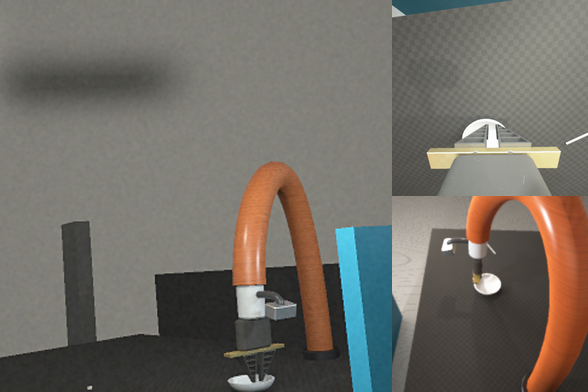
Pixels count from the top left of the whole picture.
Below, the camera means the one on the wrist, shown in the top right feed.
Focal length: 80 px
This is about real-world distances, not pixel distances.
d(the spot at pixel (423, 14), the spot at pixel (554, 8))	0.195 m
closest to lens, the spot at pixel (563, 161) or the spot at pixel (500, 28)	the spot at pixel (500, 28)
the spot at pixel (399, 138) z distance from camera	0.175 m
